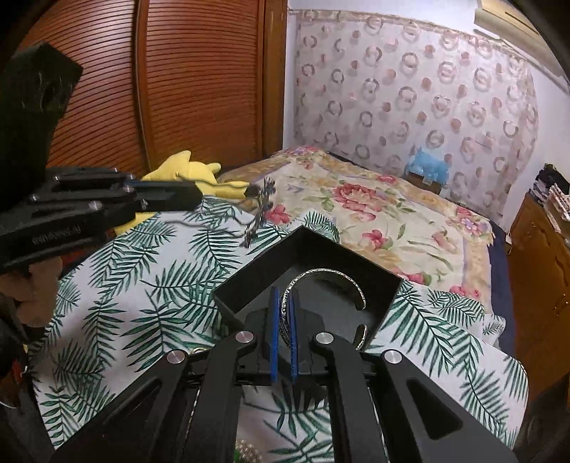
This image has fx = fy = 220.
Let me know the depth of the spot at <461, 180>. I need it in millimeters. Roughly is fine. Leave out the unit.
1347

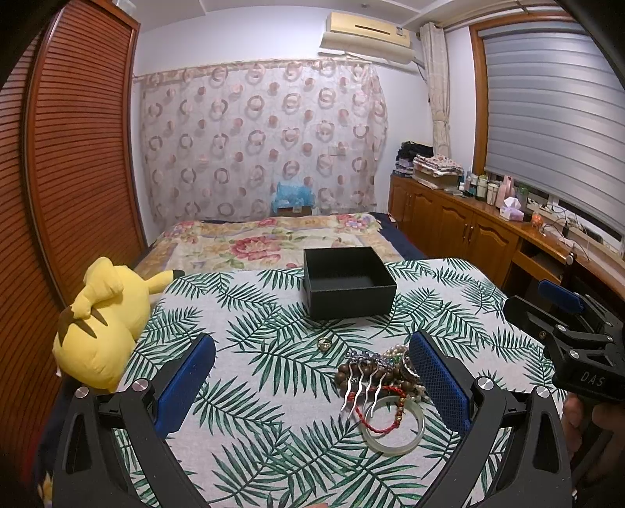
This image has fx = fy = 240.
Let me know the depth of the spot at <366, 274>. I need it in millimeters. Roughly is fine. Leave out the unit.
450

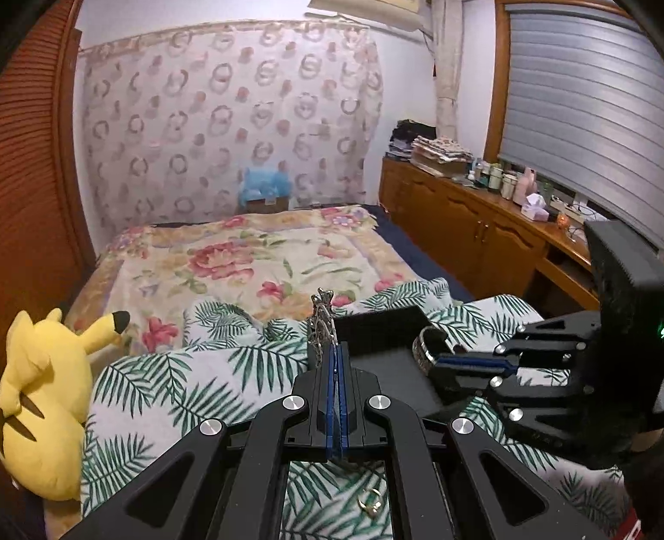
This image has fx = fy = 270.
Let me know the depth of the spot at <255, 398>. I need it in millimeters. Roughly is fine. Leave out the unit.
237

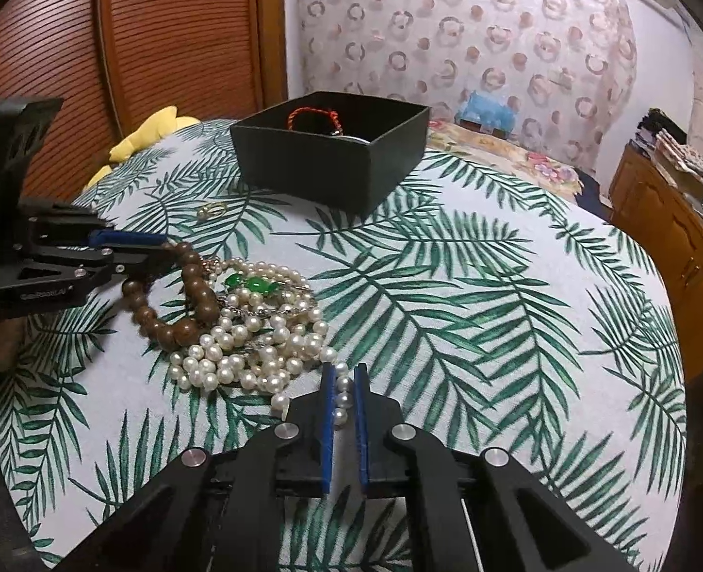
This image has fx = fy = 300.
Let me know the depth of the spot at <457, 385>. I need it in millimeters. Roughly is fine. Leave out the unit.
127

